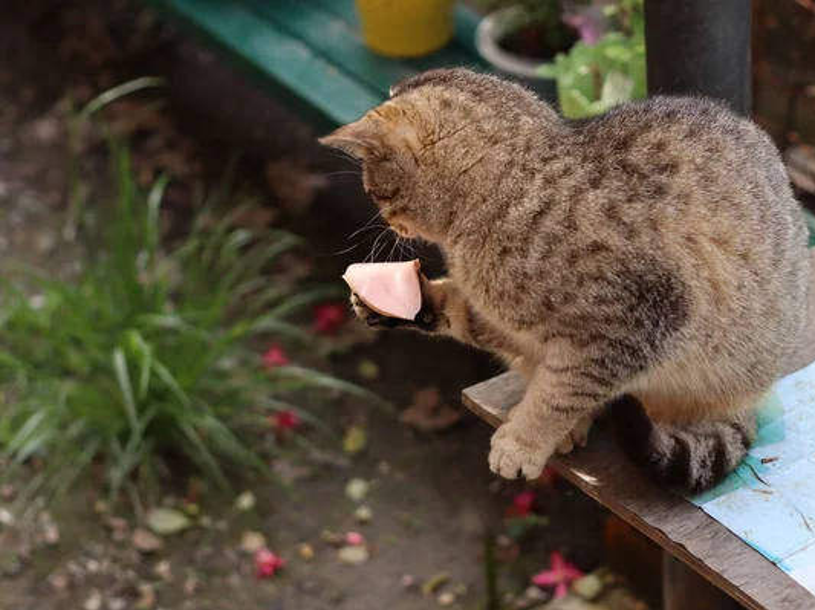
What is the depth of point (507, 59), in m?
3.084
